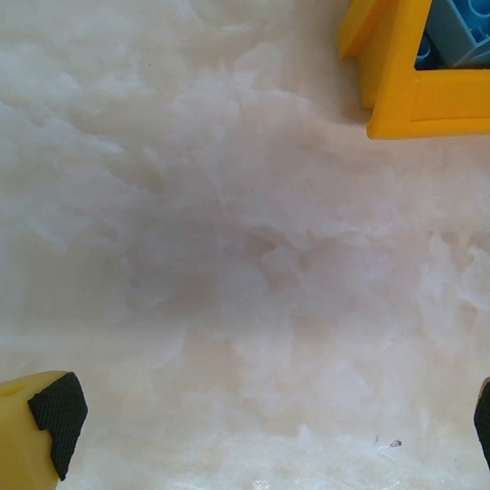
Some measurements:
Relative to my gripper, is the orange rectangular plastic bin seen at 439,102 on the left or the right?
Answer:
right
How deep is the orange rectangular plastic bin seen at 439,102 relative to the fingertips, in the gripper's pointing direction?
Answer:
approx. 4 inches
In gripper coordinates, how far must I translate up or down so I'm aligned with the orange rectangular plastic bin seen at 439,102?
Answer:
2 inches up
